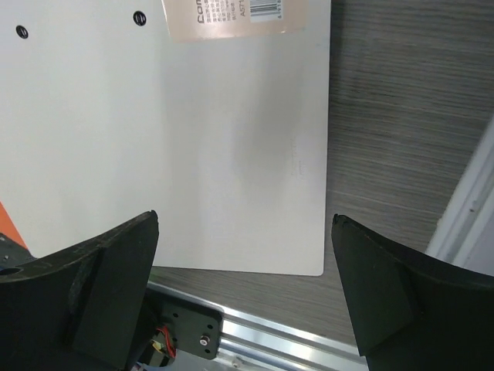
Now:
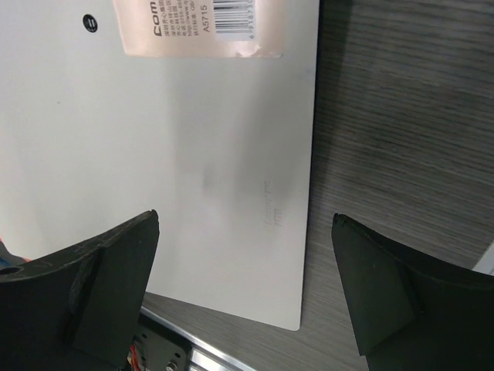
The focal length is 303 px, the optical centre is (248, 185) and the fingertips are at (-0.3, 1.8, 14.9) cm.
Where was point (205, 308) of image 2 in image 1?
[231, 271]
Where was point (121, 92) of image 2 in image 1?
[163, 74]
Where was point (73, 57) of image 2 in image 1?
[120, 49]
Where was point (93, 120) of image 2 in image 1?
[133, 104]
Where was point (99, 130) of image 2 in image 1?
[138, 111]
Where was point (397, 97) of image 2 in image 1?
[386, 58]
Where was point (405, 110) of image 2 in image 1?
[394, 67]
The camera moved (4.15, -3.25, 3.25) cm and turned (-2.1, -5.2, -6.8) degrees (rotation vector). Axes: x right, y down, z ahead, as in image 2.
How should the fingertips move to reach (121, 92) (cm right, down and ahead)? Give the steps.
Same point in image 1: (163, 74)
Lens distortion: small
With the camera's turn undone = (163, 74) rotated by (2.1, 5.2, 6.8) degrees = (205, 56)
Disparity in x = 205 - 121 = 84 px
Pixels from centre = 205 - 248 = -43 px
Depth = (focal length × move right - pixels from centre × move ahead) / disparity = (303 × 4.15 - (-43) × 3.25) / 84 = (1257.45 - (-139.75)) / 84 = 1397.2 / 84 = 16.6 cm
Right of the camera = (x - centre x) × depth / focal length = (121 - 248) × 16.6 / 303 = -7.0 cm
Down from the camera = (y - centre y) × depth / focal length = (92 - 185) × 16.6 / 303 = -5.1 cm
From the fingertips = (right, down, depth) - fingertips = (-7.0, -5.1, 16.6) - (-0.3, 1.8, 14.9) = (-6.7, -6.9, 1.7) cm
If I closed now, would that point be between the fingertips? no
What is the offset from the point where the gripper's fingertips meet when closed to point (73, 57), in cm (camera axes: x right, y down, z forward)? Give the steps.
Same point in image 1: (120, 49)
Lens distortion: small
With the camera's turn undone = (120, 49) rotated by (2.1, 5.2, 6.8) degrees = (166, 27)
Disparity in x = 166 - 73 = 93 px
Pixels from centre = 166 - 248 = -82 px
Depth = (focal length × move right - pixels from centre × move ahead) / disparity = (303 × 4.15 - (-82) × 3.25) / 93 = (1257.45 - (-266.5)) / 93 = 1523.95 / 93 = 16.4 cm
Right of the camera = (x - centre x) × depth / focal length = (73 - 248) × 16.4 / 303 = -9.5 cm
Down from the camera = (y - centre y) × depth / focal length = (57 - 185) × 16.4 / 303 = -6.9 cm
From the fingertips = (right, down, depth) - fingertips = (-9.5, -6.9, 16.4) - (-0.3, 1.8, 14.9) = (-9.2, -8.7, 1.5) cm
If I closed now, would that point be between the fingertips? no
